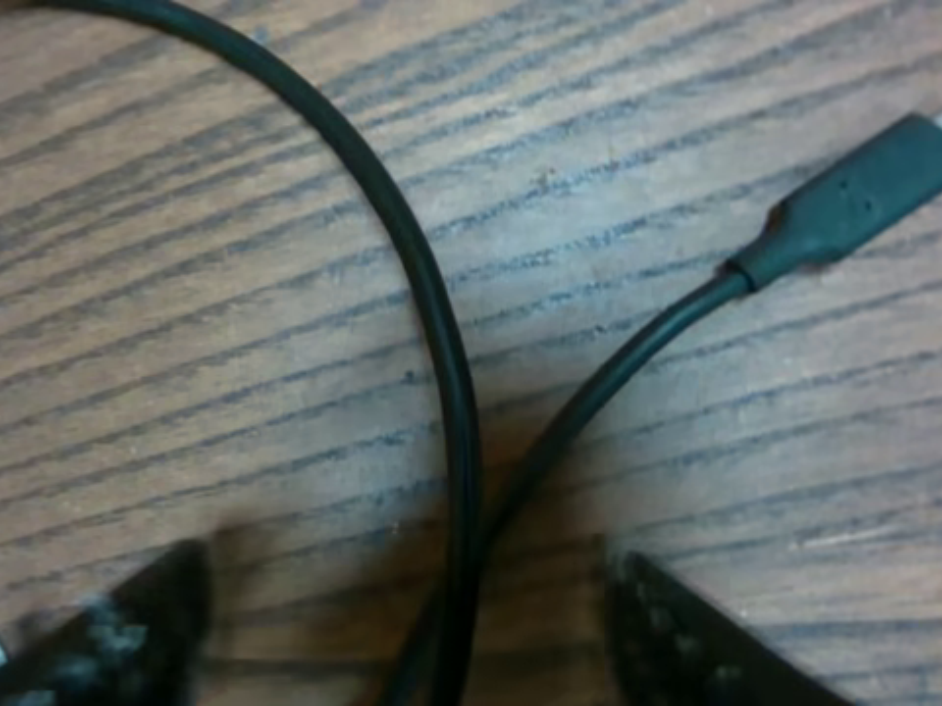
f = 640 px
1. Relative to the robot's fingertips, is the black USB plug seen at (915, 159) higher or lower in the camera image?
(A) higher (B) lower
(A)
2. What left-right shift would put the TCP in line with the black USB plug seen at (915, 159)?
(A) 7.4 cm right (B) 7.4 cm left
(A)
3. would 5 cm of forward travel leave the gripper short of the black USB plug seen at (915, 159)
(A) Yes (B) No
(B)
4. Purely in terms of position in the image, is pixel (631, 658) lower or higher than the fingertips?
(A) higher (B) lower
(B)
